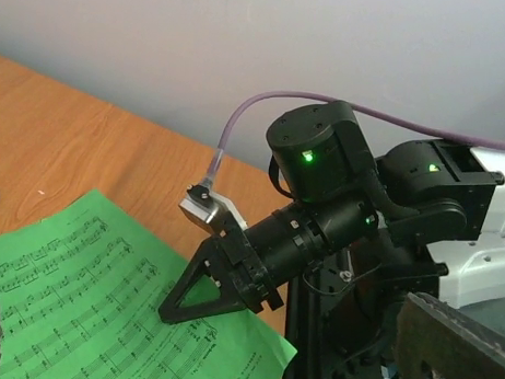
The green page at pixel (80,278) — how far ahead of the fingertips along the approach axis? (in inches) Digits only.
10.6
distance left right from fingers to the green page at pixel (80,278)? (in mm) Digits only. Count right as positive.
-115
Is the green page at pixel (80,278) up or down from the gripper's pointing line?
down
